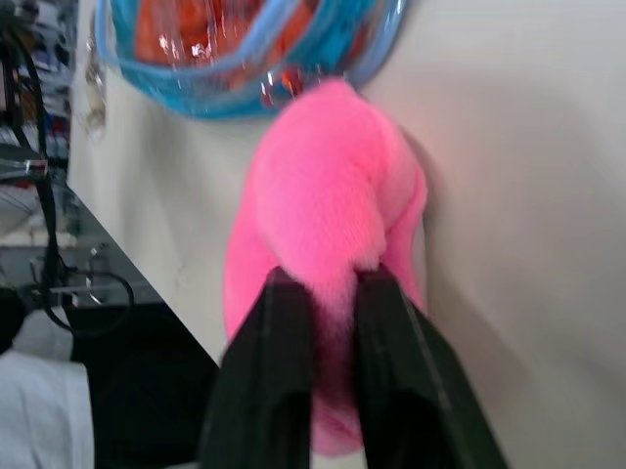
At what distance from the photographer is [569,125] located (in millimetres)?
94

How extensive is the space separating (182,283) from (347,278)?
241 millimetres

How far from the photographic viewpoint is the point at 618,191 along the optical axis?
87 millimetres

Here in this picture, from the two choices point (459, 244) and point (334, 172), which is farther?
point (459, 244)

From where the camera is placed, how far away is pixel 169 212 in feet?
1.014

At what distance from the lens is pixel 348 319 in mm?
72

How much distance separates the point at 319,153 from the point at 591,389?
0.087 m

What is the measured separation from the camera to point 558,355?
3.86 inches

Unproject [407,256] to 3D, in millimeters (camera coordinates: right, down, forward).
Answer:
(27, 6, 103)

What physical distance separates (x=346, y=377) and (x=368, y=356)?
1.2 cm

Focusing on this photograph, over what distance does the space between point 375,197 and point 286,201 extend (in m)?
0.020

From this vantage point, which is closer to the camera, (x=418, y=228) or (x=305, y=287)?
(x=305, y=287)

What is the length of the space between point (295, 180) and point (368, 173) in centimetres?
1.7

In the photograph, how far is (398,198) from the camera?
10.0cm

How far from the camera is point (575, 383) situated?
0.096 meters

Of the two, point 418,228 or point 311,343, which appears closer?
point 311,343

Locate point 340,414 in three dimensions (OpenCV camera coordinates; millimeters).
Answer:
(7, 36, 76)

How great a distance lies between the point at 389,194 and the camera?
0.311 ft

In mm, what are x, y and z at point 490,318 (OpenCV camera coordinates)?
(53, 24, 110)

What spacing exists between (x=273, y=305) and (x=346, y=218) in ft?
0.072

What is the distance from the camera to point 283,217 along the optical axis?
78mm
